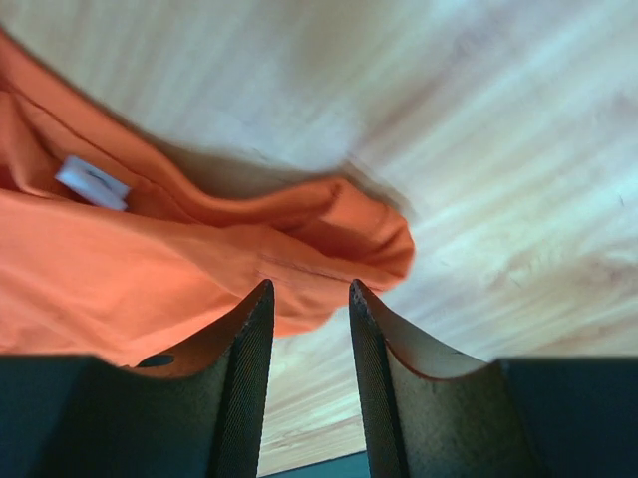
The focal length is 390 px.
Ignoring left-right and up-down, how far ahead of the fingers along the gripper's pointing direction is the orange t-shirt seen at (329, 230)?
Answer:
Around 3.0 cm
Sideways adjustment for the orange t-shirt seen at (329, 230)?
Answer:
0.7 cm right
